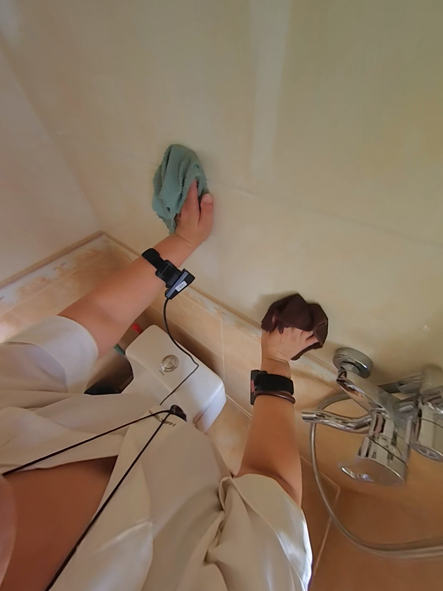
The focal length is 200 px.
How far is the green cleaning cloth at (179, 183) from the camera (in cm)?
33.2
